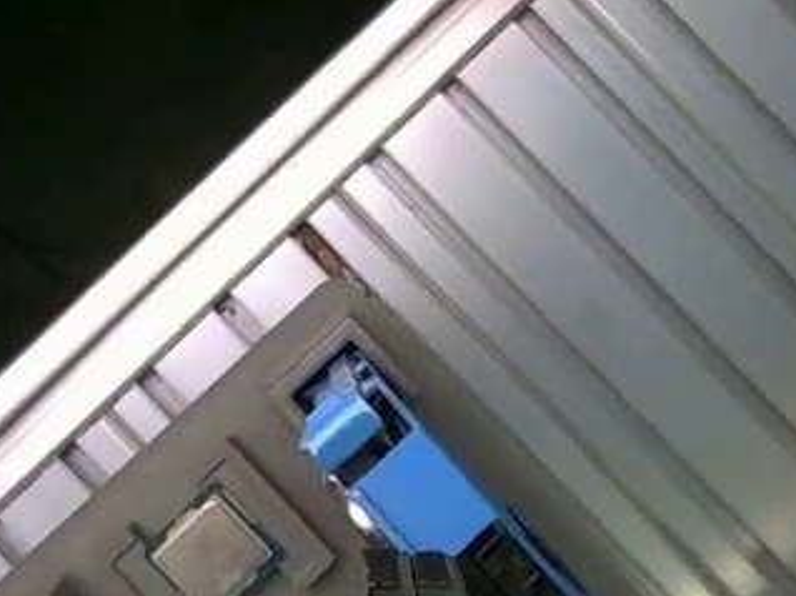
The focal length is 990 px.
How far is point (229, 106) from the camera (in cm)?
120.1
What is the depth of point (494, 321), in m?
0.37
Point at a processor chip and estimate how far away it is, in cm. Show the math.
Pixel: (209, 554)
Edge pixels: (178, 520), (247, 589)
Span in the image = sqrt((247 - 178)^2 + (589 - 520)^2) = 98 px
Physical span: about 3.4 cm
Distance = focal length * physical span / span in the image = 990 * 3.4 / 98 = 34.3 cm
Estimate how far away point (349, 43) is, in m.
0.38
